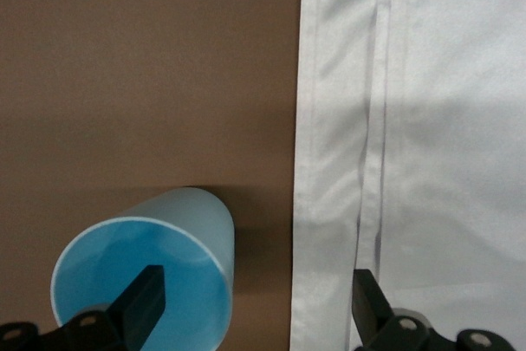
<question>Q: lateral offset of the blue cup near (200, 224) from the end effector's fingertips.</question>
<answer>Roughly 0.027 m to the left.</answer>
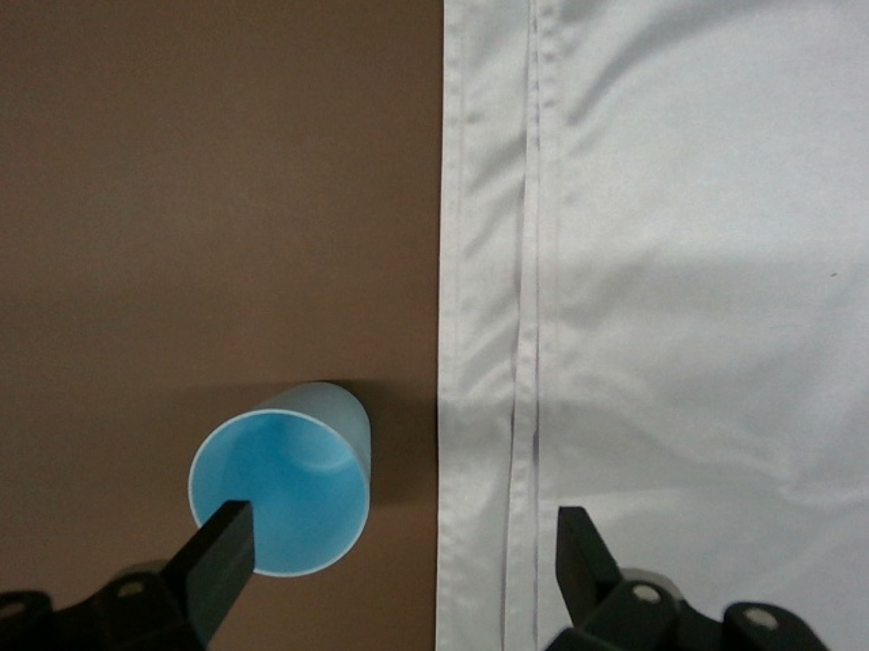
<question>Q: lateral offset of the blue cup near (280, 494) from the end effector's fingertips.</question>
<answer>Roughly 0.074 m to the left.</answer>
